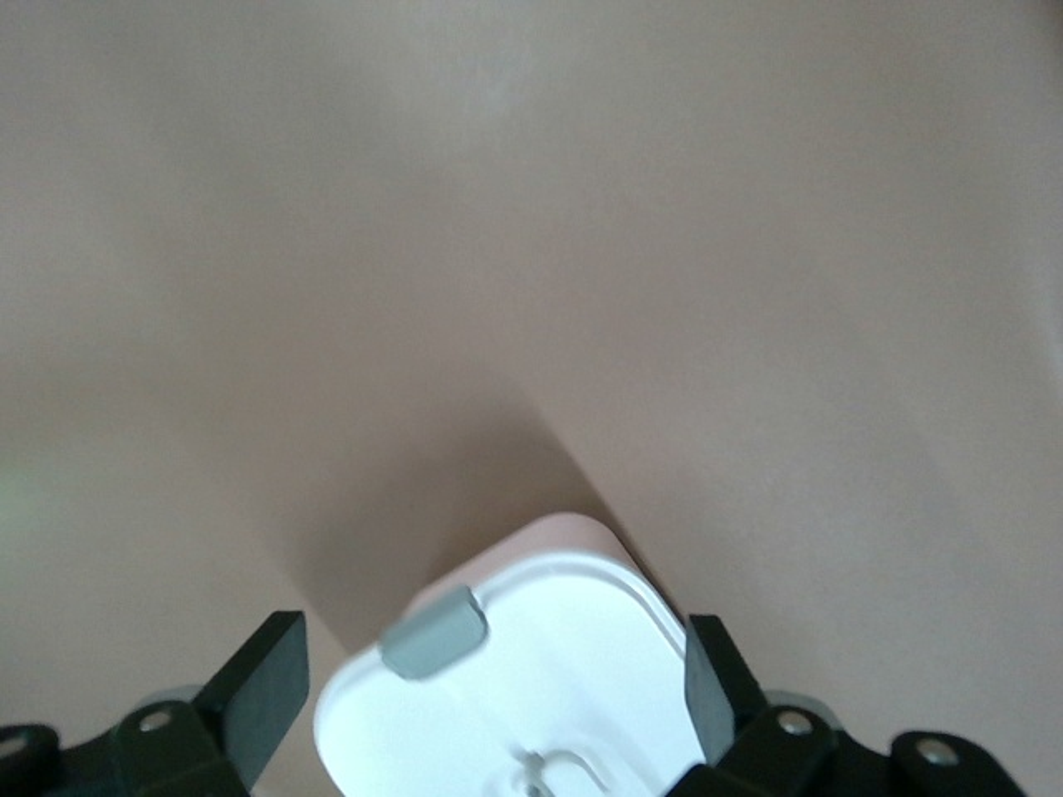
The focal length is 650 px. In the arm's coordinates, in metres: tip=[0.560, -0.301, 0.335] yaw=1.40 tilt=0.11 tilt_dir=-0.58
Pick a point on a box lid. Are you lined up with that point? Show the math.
Box lid: pixel (548, 666)
Going straight down, the gripper lands at: (542, 404)
Offset right in the image ≈ 0.007 m
Offset up in the image ≈ -0.127 m
Image right, in the arm's axes = (cos(yaw), sin(yaw)) = (cos(1.40), sin(1.40)) = (0.170, 0.985)
Image up, in the arm's axes = (-sin(yaw), cos(yaw)) = (-0.985, 0.170)
Move = offset right × image right + offset up × image up = 0.007 × (0.170, 0.985) + (-0.127) × (-0.985, 0.170) = (0.126, -0.015) m
Target = tip + move = (0.560, -0.301) + (0.126, -0.015) = (0.686, -0.316) m
Length of the move = √(0.126² + (-0.015)²) = 0.127 m
Lined up (within 0.02 m)? 0.127 ≥ 0.02, so no
